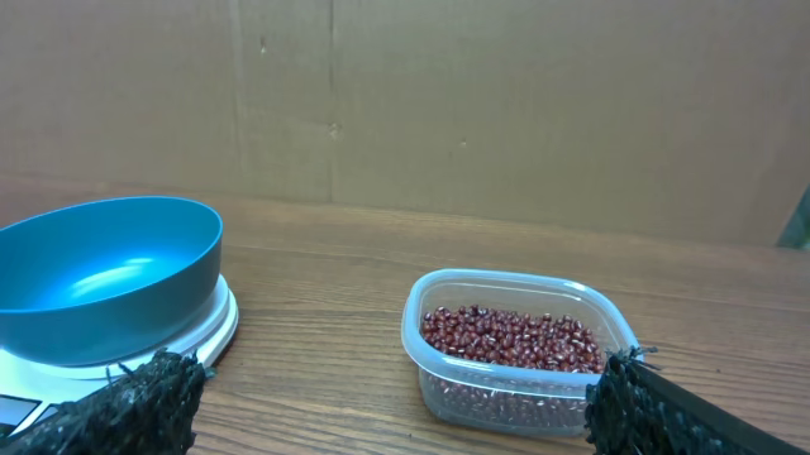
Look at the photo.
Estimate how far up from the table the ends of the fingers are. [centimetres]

18.4 centimeters

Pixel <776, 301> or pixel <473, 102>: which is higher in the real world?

Pixel <473, 102>

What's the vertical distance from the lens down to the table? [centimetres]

25.7 centimeters

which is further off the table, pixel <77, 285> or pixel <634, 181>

Pixel <634, 181>

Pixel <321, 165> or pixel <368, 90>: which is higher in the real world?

Pixel <368, 90>

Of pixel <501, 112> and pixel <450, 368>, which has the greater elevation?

Pixel <501, 112>

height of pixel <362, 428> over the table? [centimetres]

0.0 centimeters

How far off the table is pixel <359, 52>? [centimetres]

22.4 centimeters

